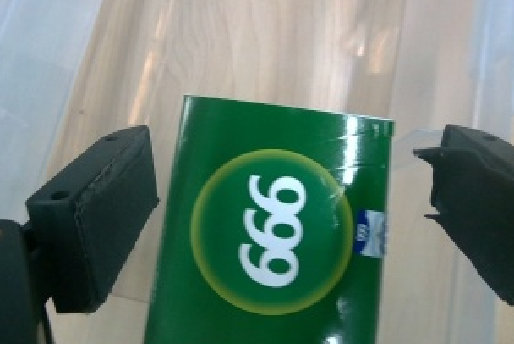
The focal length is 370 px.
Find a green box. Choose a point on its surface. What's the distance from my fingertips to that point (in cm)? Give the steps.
Where the fingertips would meet: at (304, 177), depth ≈ 11.2 cm
Green box: at (266, 287), depth ≈ 11.9 cm
Forward = object depth - fingertip depth = 11.9 - 11.2 = 0.7 cm
Right of the fingertips ≈ -1.2 cm
Down from the fingertips ≈ 3.6 cm
Straight-line distance = √(forward² + right² + down²) = √(0.7² + (-1.2)² + 3.6²) = 3.9 cm
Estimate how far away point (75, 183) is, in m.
0.074
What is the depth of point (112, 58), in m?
0.216
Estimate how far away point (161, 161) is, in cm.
20.5
